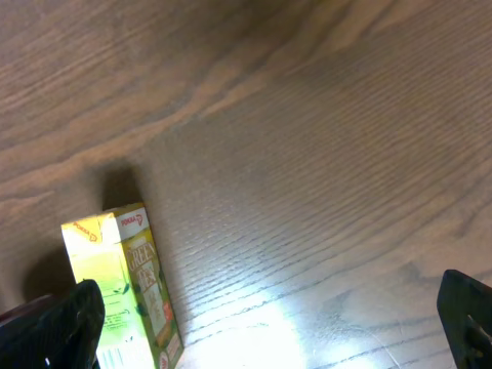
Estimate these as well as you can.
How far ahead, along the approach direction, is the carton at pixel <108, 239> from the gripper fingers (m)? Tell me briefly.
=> Around 0.113 m forward.
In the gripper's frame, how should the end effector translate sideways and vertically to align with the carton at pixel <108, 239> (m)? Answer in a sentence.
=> The gripper should go 0.104 m left and 0.055 m down.
